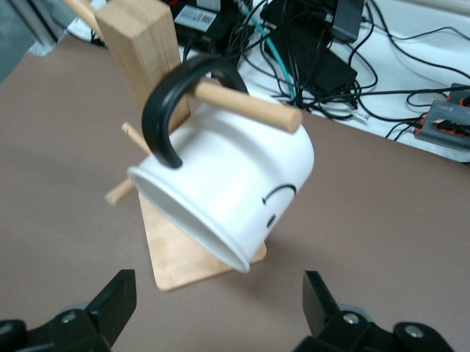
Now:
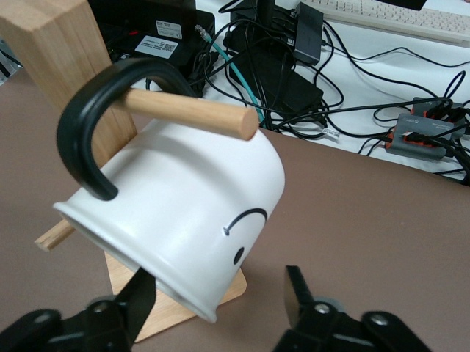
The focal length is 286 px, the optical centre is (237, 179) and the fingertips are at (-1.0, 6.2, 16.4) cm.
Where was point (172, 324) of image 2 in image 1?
[199, 278]
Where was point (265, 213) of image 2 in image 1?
[295, 188]
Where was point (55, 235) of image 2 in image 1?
[119, 193]
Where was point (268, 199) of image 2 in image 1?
[298, 177]
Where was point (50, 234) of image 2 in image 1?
[115, 191]
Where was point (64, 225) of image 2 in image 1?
[127, 185]
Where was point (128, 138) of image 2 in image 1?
[183, 117]
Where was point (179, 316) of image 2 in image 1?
[205, 272]
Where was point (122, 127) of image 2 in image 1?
[180, 108]
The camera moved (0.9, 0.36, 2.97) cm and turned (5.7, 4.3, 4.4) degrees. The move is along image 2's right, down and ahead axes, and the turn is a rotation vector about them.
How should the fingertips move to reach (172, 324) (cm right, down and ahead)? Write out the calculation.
Match in image 1: (199, 278)
Lens distortion: small, but the shift is too small to rely on once the turn is undone
Estimated depth ~ 34.0 cm
Right of the camera ~ -7.8 cm
Down from the camera ~ 17.5 cm
From the fingertips = (right, down, depth) - fingertips = (-7.8, 17.5, 34.0) - (-1.0, 6.2, 16.4) = (-6.8, 11.3, 17.6) cm
Between the fingers? no
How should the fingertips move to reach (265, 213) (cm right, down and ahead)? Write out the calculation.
Match in image 1: (295, 188)
Lens distortion: small
Without the rotation = (295, 188) rotated by (-5.7, -4.3, -4.4) degrees = (275, 213)
Shift in x = 275 - 265 = 10 px
Pixels from centre = 275 - 237 = 38 px
Depth = (focal length * move right - pixels from centre * move ahead) / shift = (286 * 0.9 - 38 * 2.97) / 10 = (257.4 - 112.86) / 10 = 144.54 / 10 = 14.5 cm
Right of the camera = (x - centre x) * depth / focal length = (265 - 237) * 14.5 / 286 = 1.4 cm
Down from the camera = (y - centre y) * depth / focal length = (213 - 179) * 14.5 / 286 = 1.7 cm
From the fingertips = (right, down, depth) - fingertips = (1.4, 1.7, 14.5) - (-1.0, 6.2, 16.4) = (2.4, -4.5, -1.9) cm
Between the fingers? no
